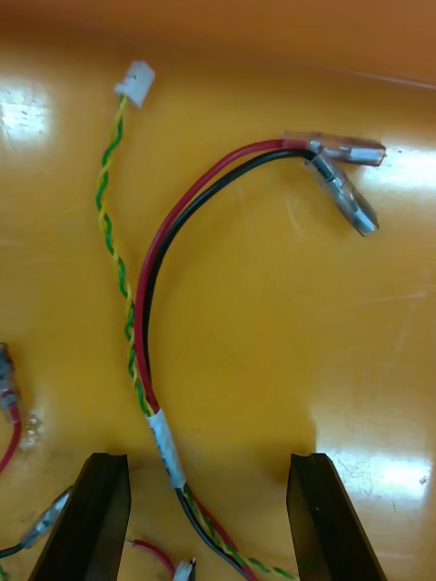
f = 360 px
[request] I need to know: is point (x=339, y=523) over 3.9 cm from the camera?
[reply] Yes.
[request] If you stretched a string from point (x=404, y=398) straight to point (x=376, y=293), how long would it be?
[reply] 3.3 cm.
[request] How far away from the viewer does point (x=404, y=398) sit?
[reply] 9.9 cm.
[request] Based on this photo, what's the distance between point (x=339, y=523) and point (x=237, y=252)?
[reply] 6.4 cm.
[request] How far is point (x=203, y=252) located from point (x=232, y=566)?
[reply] 9.9 cm.
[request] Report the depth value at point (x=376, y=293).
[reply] 9.1 cm.
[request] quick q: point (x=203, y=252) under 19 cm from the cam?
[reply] Yes.
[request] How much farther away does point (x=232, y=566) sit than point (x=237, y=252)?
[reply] 2.3 cm.
